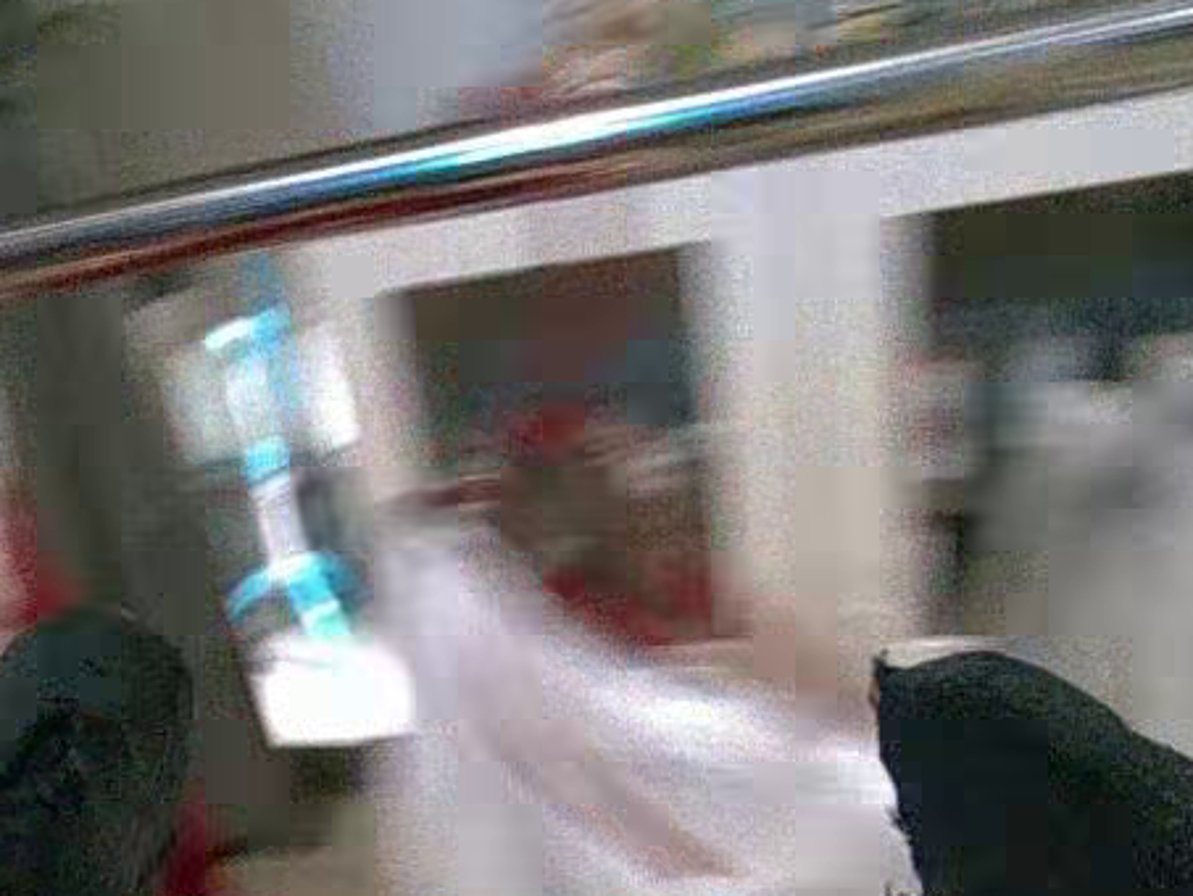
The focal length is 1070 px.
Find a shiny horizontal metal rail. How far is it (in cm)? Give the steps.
Pixel: (327, 185)
Endpoints: (451, 131), (465, 206)
Apparent size = sqrt((465 - 451)^2 + (206 - 131)^2) = 76 px
True size ≈ 1.6 cm
Depth = focal length * true size / apparent size = 1070 * 1.6 / 76 = 22.5 cm
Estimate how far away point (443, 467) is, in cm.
92.2
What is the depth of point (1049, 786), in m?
0.08
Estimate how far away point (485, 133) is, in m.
0.23
